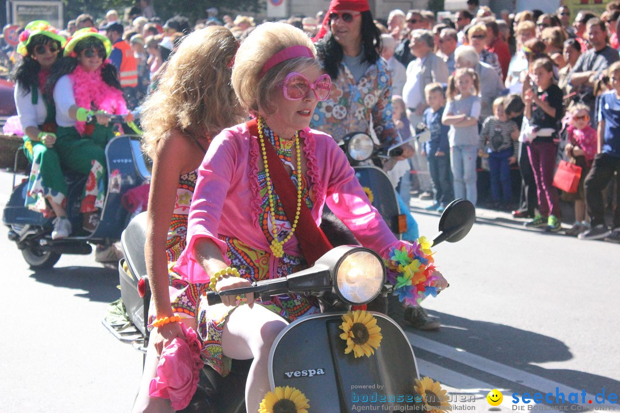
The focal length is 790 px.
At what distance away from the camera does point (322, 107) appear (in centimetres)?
528

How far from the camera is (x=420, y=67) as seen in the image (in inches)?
422

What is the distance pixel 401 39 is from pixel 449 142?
155 inches

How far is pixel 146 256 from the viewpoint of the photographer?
2768mm

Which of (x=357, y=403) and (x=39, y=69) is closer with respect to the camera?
(x=357, y=403)

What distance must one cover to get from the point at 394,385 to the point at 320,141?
945mm

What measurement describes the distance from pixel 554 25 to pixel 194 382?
983cm

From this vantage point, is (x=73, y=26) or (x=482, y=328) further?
(x=73, y=26)

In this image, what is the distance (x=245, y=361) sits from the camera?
8.33 ft

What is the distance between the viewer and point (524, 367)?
453 cm

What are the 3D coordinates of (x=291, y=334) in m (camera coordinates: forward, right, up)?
(2.25, -0.05, -0.36)

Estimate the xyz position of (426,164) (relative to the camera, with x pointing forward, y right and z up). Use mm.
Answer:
(11016, 1613, 586)

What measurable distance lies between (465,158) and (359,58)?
4573 mm

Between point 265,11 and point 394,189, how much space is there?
23784 mm

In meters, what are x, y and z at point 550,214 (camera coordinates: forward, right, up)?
(8.73, 2.65, -0.09)

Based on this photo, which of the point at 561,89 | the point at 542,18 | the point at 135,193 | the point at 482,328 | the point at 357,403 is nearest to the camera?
the point at 357,403

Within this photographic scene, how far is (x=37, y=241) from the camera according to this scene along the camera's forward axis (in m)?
6.75

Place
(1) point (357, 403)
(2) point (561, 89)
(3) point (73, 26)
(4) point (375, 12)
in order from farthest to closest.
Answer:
(4) point (375, 12) → (3) point (73, 26) → (2) point (561, 89) → (1) point (357, 403)

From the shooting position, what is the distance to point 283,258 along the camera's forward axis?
2652 millimetres

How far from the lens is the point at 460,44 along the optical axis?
1260 centimetres

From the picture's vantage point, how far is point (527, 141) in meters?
9.01

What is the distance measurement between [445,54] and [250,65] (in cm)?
897

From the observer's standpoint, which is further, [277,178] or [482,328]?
[482,328]
